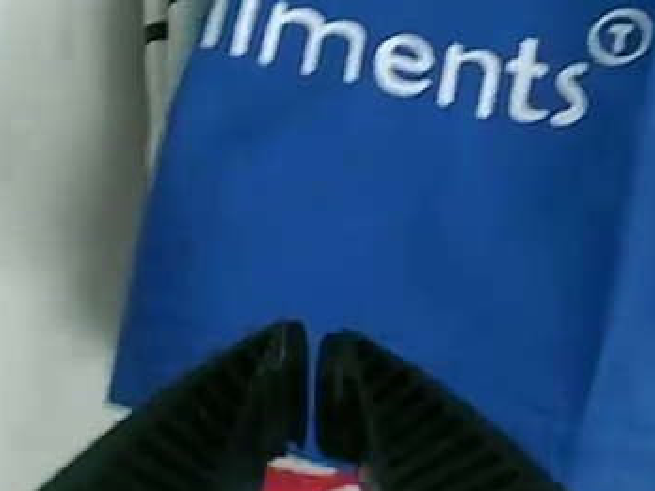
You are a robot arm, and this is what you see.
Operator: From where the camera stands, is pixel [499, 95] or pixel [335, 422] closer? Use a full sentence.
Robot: Of pixel [335, 422] and pixel [499, 95], the one nearer the lens is pixel [335, 422].
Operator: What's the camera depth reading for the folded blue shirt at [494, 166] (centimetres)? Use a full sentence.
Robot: The range from the camera to the folded blue shirt at [494, 166] is 19.3 centimeters.
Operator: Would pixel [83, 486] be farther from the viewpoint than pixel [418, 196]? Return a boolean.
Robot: False
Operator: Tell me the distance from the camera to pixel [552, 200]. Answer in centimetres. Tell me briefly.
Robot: Measured from the camera, pixel [552, 200] is 19.3 centimeters away.
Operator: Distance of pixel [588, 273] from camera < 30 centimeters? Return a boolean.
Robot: True
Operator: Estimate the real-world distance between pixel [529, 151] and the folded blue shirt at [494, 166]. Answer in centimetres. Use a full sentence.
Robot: As the crow flies, pixel [529, 151] to the folded blue shirt at [494, 166] is 1.0 centimeters.
